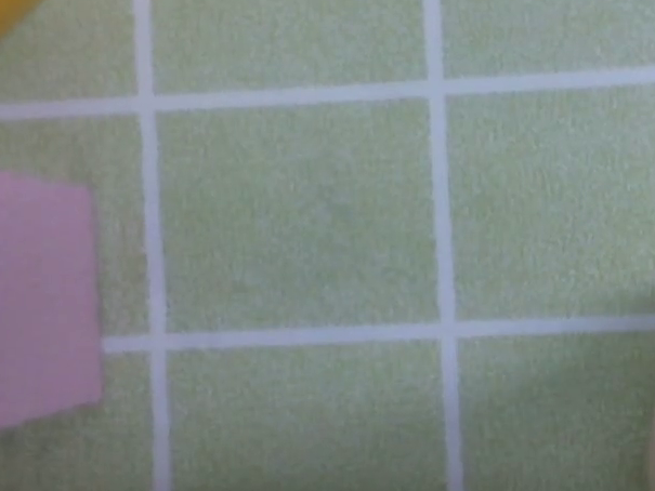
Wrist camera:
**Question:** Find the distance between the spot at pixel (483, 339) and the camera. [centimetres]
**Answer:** 16.0

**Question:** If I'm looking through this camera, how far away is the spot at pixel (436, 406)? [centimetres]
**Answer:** 16.2

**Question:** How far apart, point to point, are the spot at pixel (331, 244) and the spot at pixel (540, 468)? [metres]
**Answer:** 0.051

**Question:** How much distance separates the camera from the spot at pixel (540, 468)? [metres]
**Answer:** 0.158

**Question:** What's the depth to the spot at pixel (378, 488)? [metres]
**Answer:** 0.165

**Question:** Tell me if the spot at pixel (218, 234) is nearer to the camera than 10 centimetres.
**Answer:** nope

